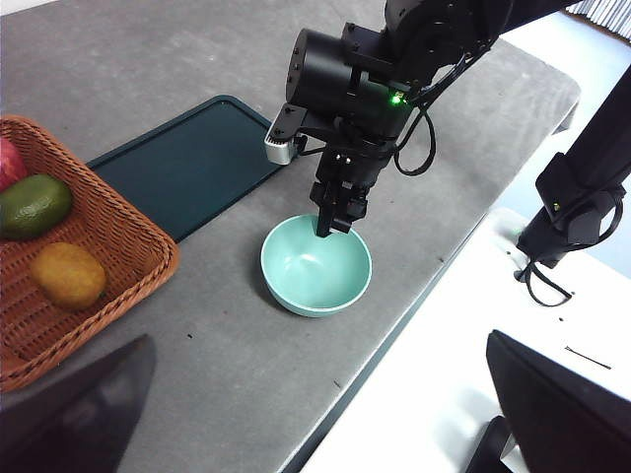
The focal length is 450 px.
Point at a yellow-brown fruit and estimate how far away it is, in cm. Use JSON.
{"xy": [69, 275], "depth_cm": 41.8}
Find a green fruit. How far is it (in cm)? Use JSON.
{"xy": [33, 206], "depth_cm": 45.4}
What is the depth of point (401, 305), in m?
0.528
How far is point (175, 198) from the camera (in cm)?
56.0
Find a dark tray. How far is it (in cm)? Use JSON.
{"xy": [193, 163], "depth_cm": 60.1}
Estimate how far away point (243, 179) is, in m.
0.599
